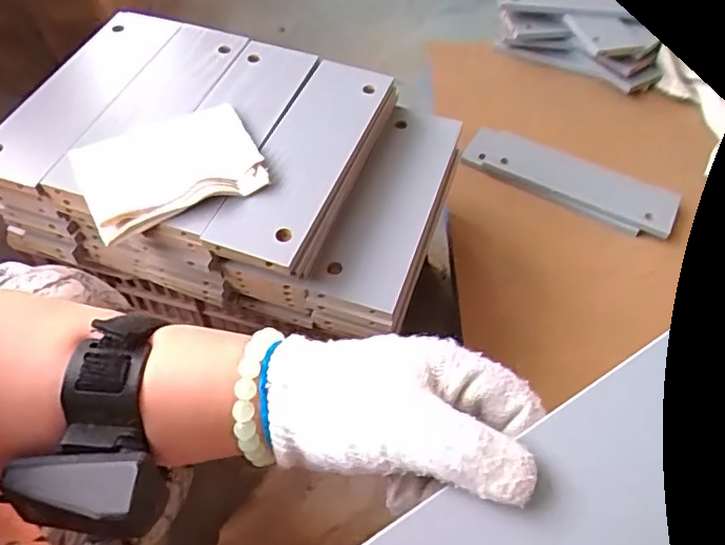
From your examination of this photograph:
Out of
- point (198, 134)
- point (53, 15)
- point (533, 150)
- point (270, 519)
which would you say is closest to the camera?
point (198, 134)

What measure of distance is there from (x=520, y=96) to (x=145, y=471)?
3.262ft

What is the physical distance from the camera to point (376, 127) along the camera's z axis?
0.645 meters

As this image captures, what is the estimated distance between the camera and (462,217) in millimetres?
820

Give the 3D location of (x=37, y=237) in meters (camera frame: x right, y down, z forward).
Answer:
(-0.337, -0.037, 0.616)

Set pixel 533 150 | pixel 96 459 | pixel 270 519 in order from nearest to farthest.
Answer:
pixel 96 459 < pixel 270 519 < pixel 533 150

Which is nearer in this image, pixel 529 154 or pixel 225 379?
pixel 225 379

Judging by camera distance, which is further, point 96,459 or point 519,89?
point 519,89

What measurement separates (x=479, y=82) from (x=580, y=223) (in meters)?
0.396

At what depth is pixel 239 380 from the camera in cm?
26.6

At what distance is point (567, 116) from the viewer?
1.086 metres

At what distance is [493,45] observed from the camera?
1.018m

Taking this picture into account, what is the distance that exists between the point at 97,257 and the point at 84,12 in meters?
0.619

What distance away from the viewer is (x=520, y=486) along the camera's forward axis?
0.746 feet

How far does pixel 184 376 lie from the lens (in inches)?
10.59

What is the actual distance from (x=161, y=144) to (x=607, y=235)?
584 mm

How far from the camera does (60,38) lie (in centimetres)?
105.2

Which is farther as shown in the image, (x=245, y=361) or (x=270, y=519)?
(x=270, y=519)

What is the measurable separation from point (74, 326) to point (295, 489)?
1.567 ft

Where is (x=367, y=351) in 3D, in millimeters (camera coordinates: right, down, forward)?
(2, 36, 272)

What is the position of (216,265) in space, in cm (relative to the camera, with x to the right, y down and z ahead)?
(-13.4, -0.6, 54.8)

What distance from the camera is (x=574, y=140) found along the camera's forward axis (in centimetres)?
112.6

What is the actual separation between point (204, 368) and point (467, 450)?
12.2cm
